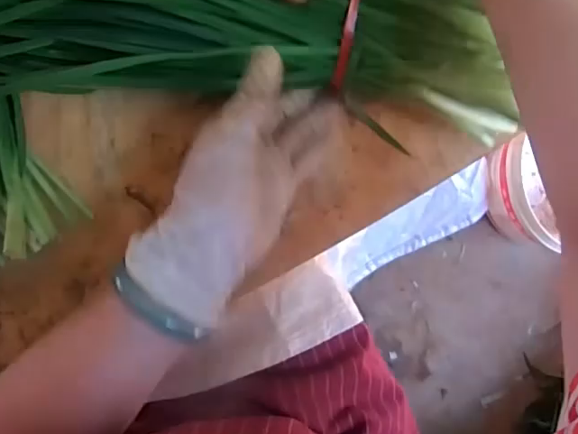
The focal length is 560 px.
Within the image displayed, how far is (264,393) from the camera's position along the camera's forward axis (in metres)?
0.376

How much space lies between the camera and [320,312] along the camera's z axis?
395 mm

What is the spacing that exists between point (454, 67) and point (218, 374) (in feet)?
0.833

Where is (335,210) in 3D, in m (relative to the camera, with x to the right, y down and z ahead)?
(0.031, -0.004, 0.372)

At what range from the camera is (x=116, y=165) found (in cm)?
36.3

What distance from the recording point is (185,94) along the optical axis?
1.182 feet

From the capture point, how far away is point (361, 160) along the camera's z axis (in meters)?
0.374

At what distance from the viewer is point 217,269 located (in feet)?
0.944

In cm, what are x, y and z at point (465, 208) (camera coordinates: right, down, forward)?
(26.2, -0.9, 79.4)

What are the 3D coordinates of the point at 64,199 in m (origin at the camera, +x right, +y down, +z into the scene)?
(-0.152, -0.010, 0.354)

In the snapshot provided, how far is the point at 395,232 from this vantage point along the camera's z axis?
2.726 ft

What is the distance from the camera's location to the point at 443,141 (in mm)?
378

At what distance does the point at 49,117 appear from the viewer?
0.365 m

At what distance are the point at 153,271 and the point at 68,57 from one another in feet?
0.547
